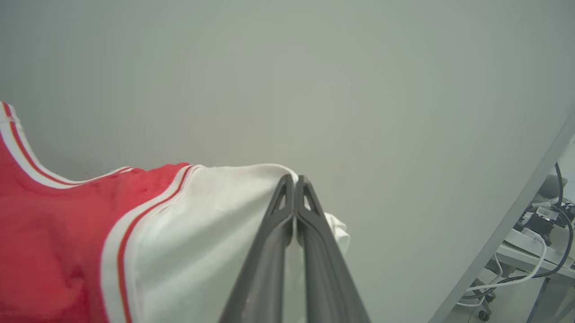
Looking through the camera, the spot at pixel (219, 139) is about 32.0 centimetres away.
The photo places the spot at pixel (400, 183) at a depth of 32.3 centimetres.
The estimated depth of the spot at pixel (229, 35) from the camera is 27.8 centimetres.
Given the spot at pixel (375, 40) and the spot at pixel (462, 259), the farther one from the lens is the spot at pixel (462, 259).
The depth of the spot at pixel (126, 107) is 30.9 centimetres.
